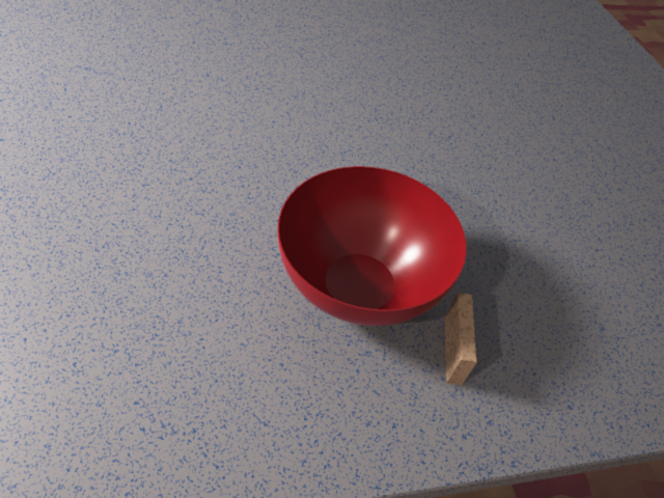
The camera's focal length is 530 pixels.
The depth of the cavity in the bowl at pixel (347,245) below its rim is 87 millimeters.
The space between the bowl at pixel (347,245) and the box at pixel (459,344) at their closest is 14 millimeters.
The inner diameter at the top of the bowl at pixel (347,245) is 188 millimeters.
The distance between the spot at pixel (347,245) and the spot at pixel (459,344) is 182 millimeters.
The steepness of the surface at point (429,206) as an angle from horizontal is 78°.
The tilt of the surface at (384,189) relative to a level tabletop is 74°.
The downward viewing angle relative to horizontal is 50°.
